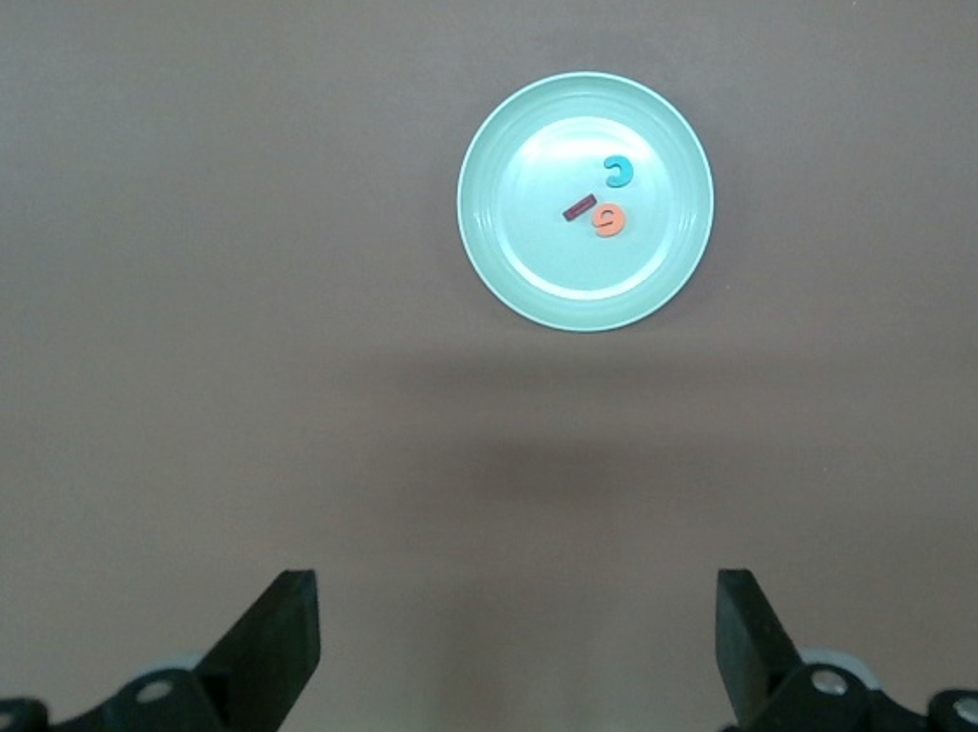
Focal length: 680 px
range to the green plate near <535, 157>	532mm
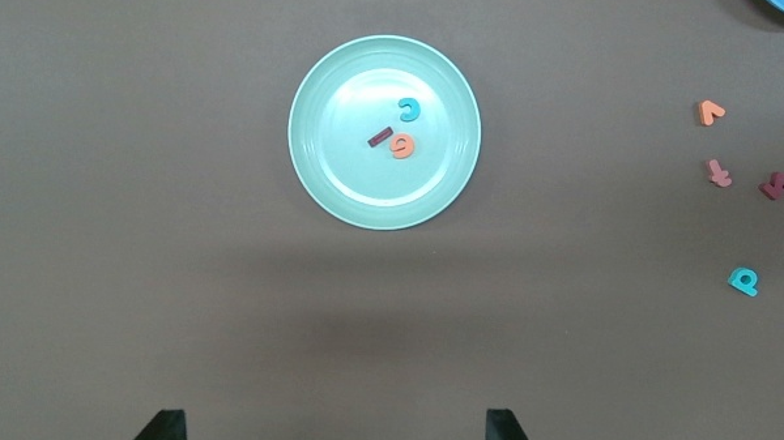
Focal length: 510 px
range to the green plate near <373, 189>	547mm
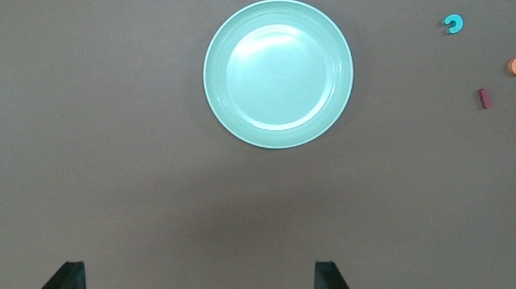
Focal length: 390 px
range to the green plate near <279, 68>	531mm
